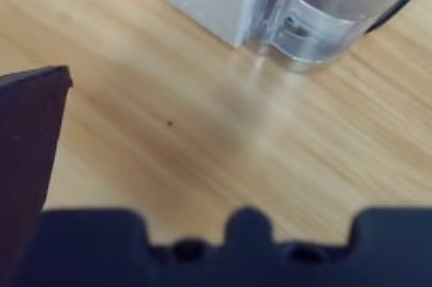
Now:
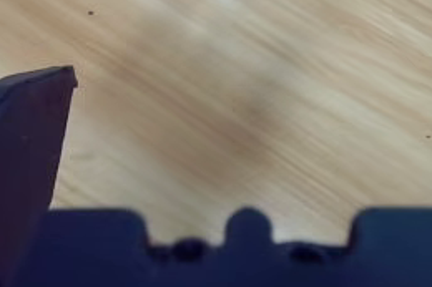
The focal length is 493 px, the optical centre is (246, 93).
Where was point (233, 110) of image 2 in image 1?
[293, 224]
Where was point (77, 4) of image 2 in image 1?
[158, 115]
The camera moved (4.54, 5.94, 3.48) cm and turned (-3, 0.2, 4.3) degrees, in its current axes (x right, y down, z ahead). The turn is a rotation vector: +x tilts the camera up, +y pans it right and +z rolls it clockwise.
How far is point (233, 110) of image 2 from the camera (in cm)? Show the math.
In image 1: (293, 224)
Lens distortion: small
Corrected for the turn = (293, 224) rotated by (3, -0.2, -4.3) degrees = (299, 193)
Parallax in y = 193 - 110 = 83 px
Pixels from centre = 193 - 93 = 100 px
Depth = (focal length * move down - pixels from centre * move ahead) / parallax = (493 * 5.94 - 100 * 3.48) / 83 = (2928.42 - 348) / 83 = 2580.42 / 83 = 31.1 cm
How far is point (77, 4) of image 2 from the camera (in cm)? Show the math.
In image 1: (158, 115)
Lens distortion: small
Corrected for the turn = (158, 115) rotated by (3, -0.2, -4.3) degrees = (157, 96)
Parallax in y = 96 - 4 = 92 px
Pixels from centre = 96 - 93 = 3 px
Depth = (focal length * move down - pixels from centre * move ahead) / parallax = (493 * 5.94 - 3 * 3.48) / 92 = (2928.42 - 10.44) / 92 = 2917.98 / 92 = 31.7 cm
